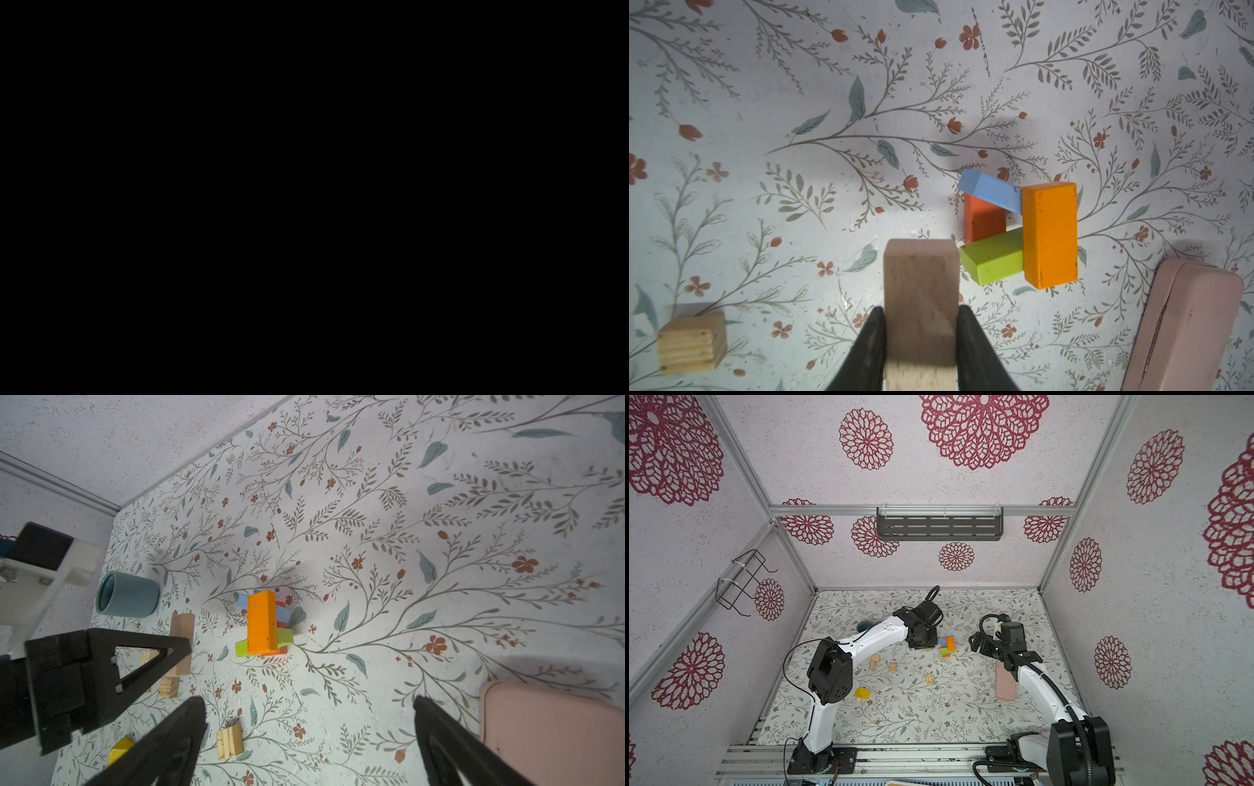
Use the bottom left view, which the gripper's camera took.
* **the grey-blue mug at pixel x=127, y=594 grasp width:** 7.4 centimeters
